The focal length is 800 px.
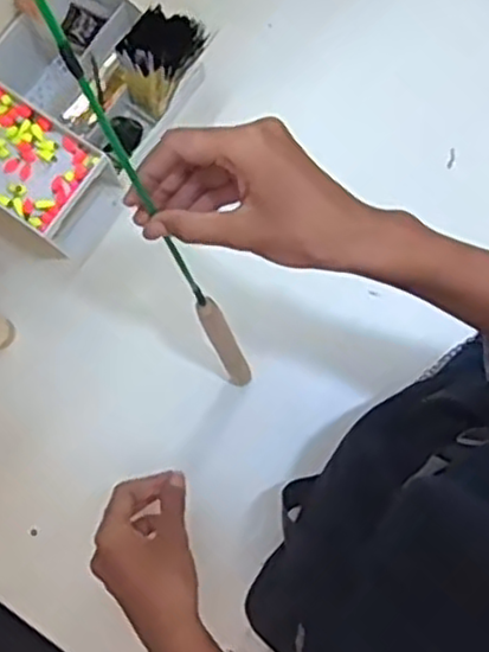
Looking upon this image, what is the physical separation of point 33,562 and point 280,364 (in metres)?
0.28

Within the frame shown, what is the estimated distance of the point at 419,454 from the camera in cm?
54.5

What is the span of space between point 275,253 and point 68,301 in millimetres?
364

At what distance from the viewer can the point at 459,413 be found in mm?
555

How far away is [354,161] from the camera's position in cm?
78.9

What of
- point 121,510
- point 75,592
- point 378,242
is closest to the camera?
point 378,242

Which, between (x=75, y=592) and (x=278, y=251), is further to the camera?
(x=75, y=592)

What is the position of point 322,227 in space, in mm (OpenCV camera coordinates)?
(42, -54, 432)

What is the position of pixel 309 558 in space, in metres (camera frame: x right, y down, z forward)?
(0.044, 0.157, 0.555)

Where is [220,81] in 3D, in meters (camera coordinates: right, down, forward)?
(-0.024, -0.244, 0.786)

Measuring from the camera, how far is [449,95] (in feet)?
2.49

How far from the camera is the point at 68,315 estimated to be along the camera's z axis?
75.4 centimetres

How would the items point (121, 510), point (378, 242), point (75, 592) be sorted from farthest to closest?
point (75, 592) → point (121, 510) → point (378, 242)

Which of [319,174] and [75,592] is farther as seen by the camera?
[75,592]

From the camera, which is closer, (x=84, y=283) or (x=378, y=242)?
(x=378, y=242)

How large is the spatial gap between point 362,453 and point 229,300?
0.728ft

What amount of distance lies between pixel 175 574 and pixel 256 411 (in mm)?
214

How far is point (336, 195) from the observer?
44.6 centimetres

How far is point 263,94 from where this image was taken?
78.3cm

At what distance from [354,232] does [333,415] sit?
35.6 centimetres

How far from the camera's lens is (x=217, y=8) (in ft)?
2.58

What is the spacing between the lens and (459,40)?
765mm

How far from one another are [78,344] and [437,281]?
413 millimetres
